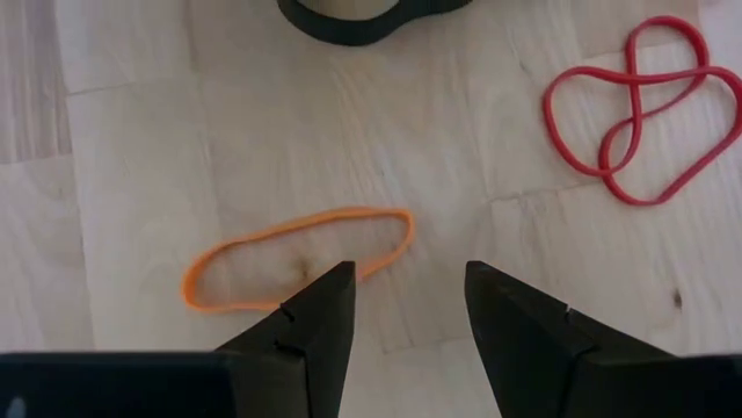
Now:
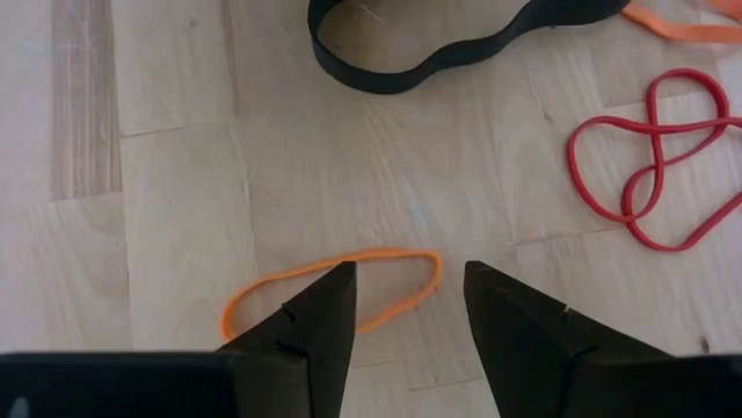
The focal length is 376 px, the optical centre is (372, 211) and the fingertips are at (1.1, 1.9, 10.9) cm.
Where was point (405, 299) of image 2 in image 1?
[377, 259]
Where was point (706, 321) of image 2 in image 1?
[680, 273]
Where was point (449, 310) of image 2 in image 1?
[422, 270]
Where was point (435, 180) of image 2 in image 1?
[407, 136]
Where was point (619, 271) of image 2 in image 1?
[595, 226]
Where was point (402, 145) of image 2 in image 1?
[373, 101]
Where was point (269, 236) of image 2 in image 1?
[234, 198]
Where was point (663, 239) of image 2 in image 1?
[639, 193]
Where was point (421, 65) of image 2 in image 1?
[390, 11]
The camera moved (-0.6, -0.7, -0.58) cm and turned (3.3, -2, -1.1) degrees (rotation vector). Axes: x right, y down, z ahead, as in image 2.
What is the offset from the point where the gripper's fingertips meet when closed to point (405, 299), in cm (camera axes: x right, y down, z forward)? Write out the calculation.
In image 1: (377, 259)
Lens distortion: small
Without the rotation = (377, 259) rotated by (-3.3, 2, 1.1) degrees = (389, 281)
Shift in y = 281 − 299 = -18 px
Pixels from centre = 281 − 211 = 70 px
Depth = (focal length × move down − pixels from centre × move ahead) ÷ shift = (376 × (-0.7) − 70 × (-0.58)) ÷ (-18) = (-263.2 − (-40.6)) ÷ (-18) = -222.6 ÷ (-18) = 12.4 cm
Right of the camera = (x − centre x) × depth ÷ focal length = (405 − 372) × 12.4 ÷ 376 = 1.1 cm
Down from the camera = (y − centre y) × depth ÷ focal length = (299 − 211) × 12.4 ÷ 376 = 2.9 cm
Offset = (right, down, depth) − fingertips = (1.1, 2.9, 12.4) − (1.1, 1.9, 10.9) = (0.0, 1.0, 1.5) cm
Between the fingers? maybe
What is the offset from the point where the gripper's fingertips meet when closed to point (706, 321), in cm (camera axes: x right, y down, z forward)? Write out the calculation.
In image 1: (680, 273)
Lens distortion: small
Without the rotation = (680, 273) rotated by (-3.3, 2, 1.1) degrees = (705, 304)
Shift in y = 304 − 321 = -17 px
Pixels from centre = 304 − 211 = 93 px
Depth = (focal length × move down − pixels from centre × move ahead) ÷ shift = (376 × (-0.7) − 93 × (-0.58)) ÷ (-17) = (-263.2 − (-53.94)) ÷ (-17) = -209.26 ÷ (-17) = 12.3 cm
Right of the camera = (x − centre x) × depth ÷ focal length = (706 − 372) × 12.3 ÷ 376 = 10.9 cm
Down from the camera = (y − centre y) × depth ÷ focal length = (321 − 211) × 12.3 ÷ 376 = 3.6 cm
Offset = (right, down, depth) − fingertips = (10.9, 3.6, 12.3) − (1.1, 1.9, 10.9) = (9.8, 1.7, 1.4) cm
Between the fingers? no
